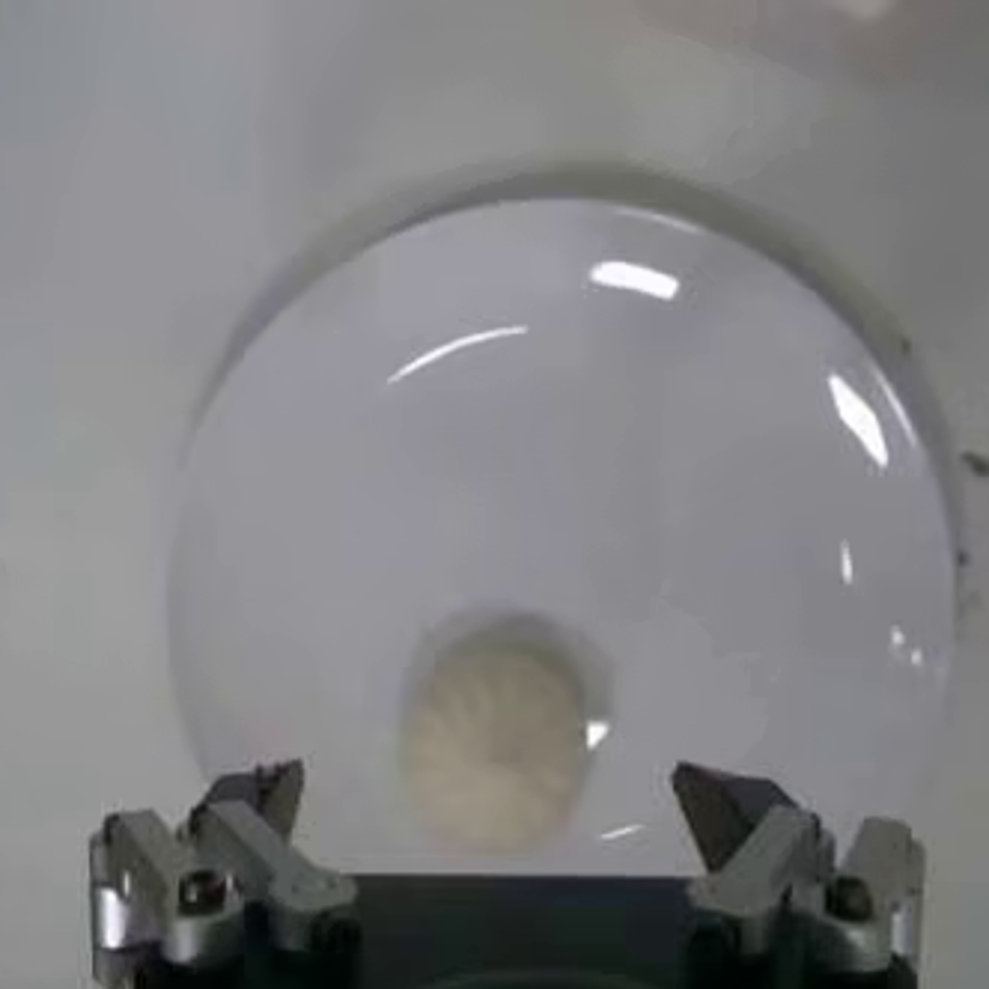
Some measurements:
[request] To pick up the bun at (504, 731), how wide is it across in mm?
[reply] Somewhere near 74 mm.
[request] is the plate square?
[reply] No, the plate is round.
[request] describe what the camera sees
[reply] A round, pale beige bun-like item with a pleated-looking top sits near the lower edge of a shiny white round plate on a light surface, with open gripper jaws at the bottom of the view.
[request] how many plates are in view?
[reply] There is one plate.
